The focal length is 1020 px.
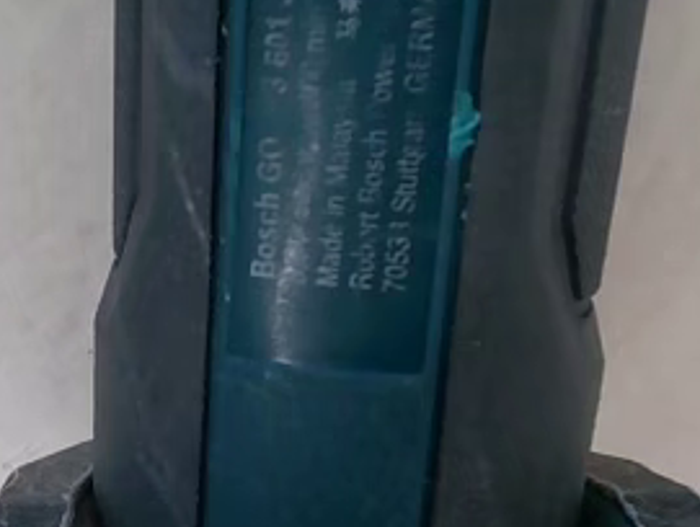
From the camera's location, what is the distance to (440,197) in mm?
63

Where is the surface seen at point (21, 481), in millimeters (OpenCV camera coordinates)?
(-26, 17, 78)

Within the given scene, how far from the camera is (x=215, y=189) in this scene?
0.06m

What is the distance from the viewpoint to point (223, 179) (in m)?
0.06

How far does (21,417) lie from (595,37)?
66mm

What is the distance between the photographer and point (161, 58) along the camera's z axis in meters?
0.06

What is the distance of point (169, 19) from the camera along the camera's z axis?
0.208 ft

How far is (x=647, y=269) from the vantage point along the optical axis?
0.311 ft

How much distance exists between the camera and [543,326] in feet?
0.22

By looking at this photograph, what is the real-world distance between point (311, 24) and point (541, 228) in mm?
19

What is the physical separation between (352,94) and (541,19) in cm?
1.2

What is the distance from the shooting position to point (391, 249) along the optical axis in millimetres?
63

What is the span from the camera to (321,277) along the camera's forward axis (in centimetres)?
6.3

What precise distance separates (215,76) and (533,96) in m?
0.02

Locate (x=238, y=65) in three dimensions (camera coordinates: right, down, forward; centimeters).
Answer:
(-0.7, -1.2, 6.2)

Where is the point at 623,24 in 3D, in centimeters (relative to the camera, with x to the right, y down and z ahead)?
(1.7, -1.5, 6.7)

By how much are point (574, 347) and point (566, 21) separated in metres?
0.02
